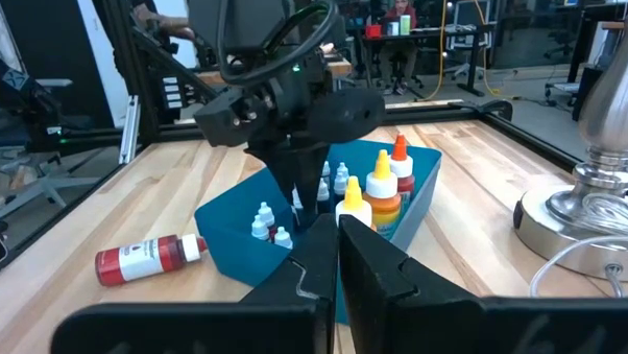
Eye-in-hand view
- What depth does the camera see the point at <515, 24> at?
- 380 cm
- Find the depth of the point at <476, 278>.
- 31 cm
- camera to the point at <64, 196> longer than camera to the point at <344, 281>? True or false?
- true
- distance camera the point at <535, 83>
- 376 cm
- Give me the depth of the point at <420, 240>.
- 37 cm
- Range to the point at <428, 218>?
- 41 cm
